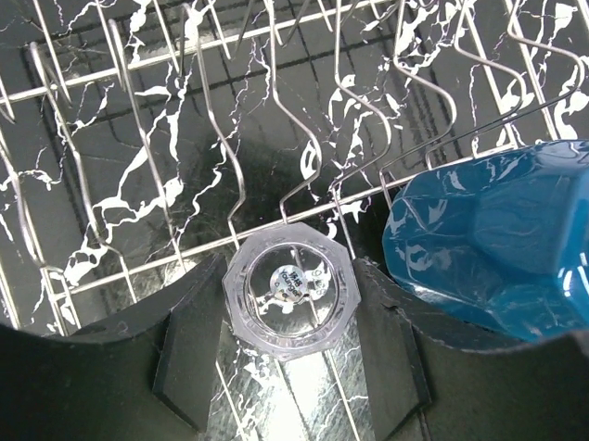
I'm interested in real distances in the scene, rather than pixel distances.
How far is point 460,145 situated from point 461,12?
94 mm

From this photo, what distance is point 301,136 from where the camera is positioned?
23.5 cm

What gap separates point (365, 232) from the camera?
235 mm

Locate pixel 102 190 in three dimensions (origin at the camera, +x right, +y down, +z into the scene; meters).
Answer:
(-0.118, -0.019, 0.221)

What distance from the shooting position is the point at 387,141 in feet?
0.78

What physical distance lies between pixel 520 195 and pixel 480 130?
15.2cm

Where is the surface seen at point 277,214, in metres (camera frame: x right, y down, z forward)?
(-0.011, -0.004, 0.230)

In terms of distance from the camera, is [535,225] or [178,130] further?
[178,130]

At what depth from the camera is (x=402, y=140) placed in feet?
0.79

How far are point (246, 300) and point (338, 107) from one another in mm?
157

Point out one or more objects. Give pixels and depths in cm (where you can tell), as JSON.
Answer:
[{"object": "blue cup", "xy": [499, 247], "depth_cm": 11.8}, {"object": "clear glass", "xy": [290, 295]}]

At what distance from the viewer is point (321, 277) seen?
0.13 meters

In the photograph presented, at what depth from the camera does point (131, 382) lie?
0.198ft

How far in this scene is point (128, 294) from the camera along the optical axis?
0.719 feet

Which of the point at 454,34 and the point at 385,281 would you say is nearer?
the point at 385,281

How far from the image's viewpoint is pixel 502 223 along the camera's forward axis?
11.9cm

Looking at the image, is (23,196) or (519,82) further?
(519,82)

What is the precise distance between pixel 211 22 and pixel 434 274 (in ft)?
0.67
